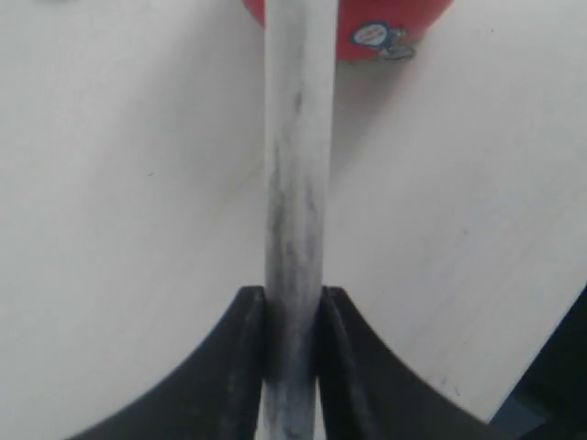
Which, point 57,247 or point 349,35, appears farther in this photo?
point 57,247

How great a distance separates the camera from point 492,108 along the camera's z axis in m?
0.268

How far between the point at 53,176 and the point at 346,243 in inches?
7.93

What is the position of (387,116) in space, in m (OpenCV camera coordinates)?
(0.059, -0.051, 0.277)

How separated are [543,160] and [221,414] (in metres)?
0.255

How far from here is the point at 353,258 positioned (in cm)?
27.1

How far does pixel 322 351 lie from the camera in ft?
0.340

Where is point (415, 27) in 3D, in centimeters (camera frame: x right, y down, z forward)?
(6.5, -9.0, 23.9)

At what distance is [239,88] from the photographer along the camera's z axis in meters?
0.294

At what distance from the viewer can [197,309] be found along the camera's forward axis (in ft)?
0.930

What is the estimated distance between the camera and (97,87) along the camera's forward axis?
0.310 metres

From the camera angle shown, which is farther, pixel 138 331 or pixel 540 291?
pixel 138 331

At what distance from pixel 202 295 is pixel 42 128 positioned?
16.1 centimetres

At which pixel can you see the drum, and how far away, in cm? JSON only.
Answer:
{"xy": [395, 23], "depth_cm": 22.5}

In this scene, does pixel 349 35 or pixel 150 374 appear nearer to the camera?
pixel 349 35

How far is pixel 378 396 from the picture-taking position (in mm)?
70

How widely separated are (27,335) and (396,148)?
267mm

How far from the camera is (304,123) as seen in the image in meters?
0.096
